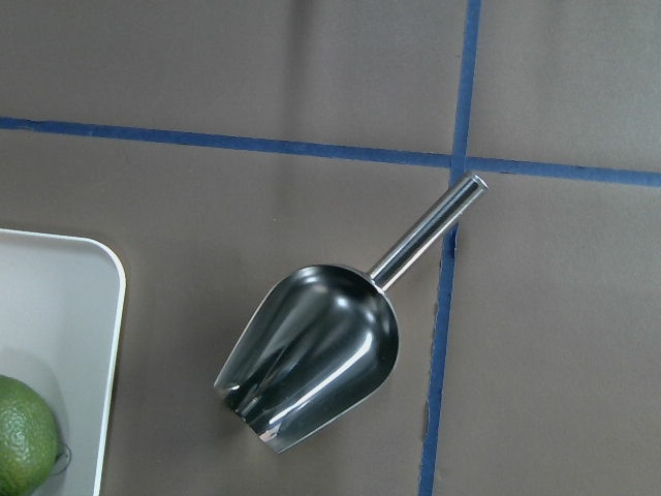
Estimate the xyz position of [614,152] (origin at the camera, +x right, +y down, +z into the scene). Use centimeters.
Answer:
(20.9, -7.0, 35.3)

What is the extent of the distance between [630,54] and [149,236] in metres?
0.391

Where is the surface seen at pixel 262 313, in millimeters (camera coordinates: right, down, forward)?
(-48, 47, 333)

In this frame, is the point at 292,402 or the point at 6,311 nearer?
the point at 292,402

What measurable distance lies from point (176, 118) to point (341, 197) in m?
0.146

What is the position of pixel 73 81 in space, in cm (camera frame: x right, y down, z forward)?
(-20.8, -13.4, 38.5)

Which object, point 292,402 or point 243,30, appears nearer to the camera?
point 292,402

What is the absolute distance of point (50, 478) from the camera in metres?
0.370

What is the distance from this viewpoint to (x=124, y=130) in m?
0.380

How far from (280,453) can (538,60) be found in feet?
1.141

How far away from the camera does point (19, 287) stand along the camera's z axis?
37.7 cm

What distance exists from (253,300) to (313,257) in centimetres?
5.7

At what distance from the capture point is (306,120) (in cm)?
37.0

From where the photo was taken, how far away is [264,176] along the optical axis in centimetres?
37.1

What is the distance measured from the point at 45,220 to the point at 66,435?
6.68 inches

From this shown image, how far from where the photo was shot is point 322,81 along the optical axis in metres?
0.370

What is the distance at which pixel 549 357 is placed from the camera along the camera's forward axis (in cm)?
35.1

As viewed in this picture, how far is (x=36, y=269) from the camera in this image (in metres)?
0.377

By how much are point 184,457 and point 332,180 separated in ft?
0.793

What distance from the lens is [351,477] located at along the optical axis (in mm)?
358

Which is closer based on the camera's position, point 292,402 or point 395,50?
point 292,402
